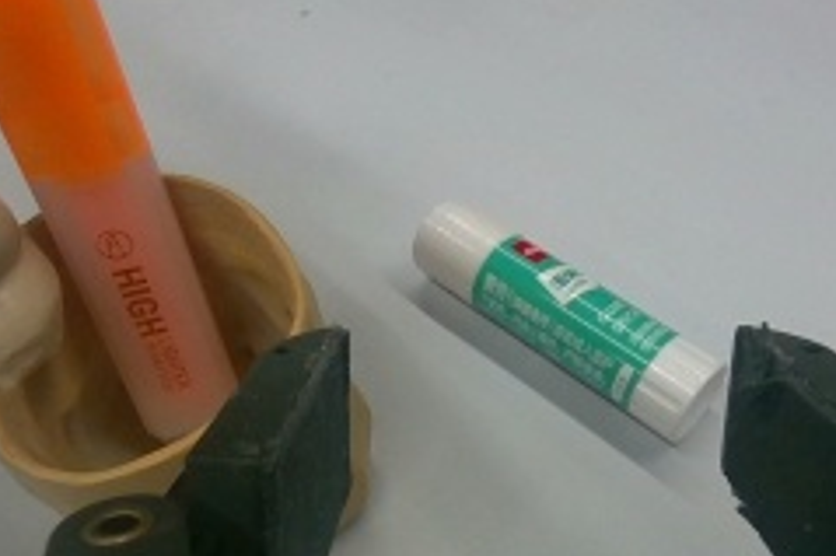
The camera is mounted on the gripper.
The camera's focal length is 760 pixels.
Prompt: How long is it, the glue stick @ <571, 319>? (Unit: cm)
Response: Approximately 9.7 cm.

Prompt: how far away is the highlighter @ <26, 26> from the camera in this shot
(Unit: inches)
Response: Approximately 5.0 in.

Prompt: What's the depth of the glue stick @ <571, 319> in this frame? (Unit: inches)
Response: Approximately 8.0 in.

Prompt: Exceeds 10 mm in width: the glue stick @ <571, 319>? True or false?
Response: True.

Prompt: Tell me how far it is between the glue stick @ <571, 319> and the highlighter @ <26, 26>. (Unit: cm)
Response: Approximately 13.7 cm.

